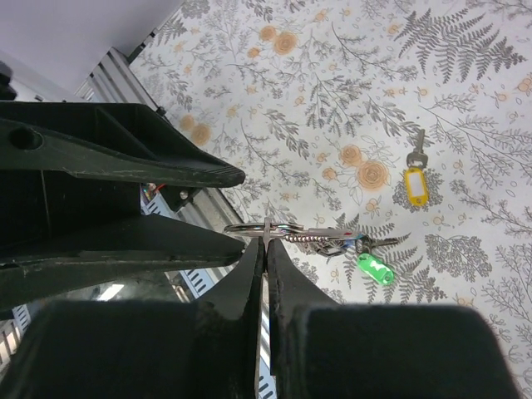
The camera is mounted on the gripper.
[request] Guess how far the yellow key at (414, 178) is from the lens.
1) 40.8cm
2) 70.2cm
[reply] 1
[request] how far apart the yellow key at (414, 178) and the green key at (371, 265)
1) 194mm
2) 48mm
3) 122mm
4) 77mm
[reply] 3
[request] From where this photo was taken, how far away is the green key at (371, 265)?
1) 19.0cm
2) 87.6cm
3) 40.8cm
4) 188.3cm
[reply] 3
